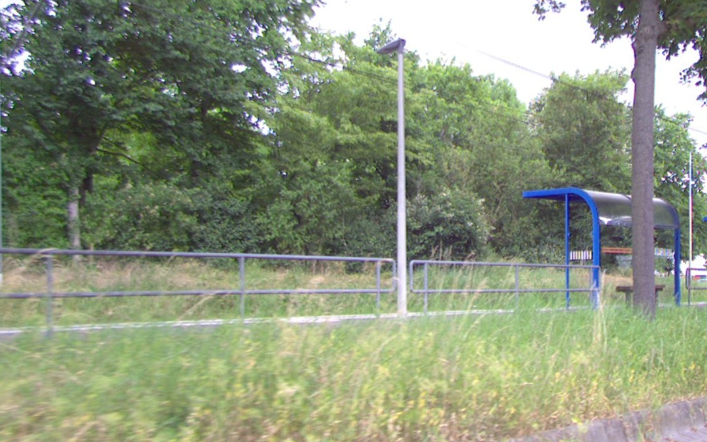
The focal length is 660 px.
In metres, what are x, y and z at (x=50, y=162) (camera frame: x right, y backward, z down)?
(-8.27, -20.00, -1.51)

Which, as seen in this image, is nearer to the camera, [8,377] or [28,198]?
[8,377]

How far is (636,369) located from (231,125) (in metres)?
24.0

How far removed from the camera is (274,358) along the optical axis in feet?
13.5

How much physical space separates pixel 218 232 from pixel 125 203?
2.88 metres

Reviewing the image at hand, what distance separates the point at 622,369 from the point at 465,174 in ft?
79.3

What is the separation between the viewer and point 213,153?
2301cm

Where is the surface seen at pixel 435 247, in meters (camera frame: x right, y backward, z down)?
(3.25, -25.81, 0.99)

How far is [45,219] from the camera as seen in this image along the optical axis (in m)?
19.9

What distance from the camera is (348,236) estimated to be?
24.4 m

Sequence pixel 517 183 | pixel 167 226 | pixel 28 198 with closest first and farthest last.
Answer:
pixel 28 198 < pixel 167 226 < pixel 517 183

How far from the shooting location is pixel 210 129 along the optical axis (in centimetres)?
2614

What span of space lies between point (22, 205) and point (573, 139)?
22763 millimetres

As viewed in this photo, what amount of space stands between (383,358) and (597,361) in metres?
1.91

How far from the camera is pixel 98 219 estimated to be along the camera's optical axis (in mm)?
20690

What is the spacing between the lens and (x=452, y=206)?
1002 inches

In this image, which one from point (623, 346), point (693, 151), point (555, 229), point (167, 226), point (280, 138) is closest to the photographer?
point (623, 346)

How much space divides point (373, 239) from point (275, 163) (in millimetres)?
4483

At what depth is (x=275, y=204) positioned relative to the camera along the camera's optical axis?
74.3 ft

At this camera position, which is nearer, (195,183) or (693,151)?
(195,183)

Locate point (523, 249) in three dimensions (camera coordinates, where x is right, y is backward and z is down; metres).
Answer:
(7.88, -29.72, 1.24)

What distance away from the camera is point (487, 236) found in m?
30.6
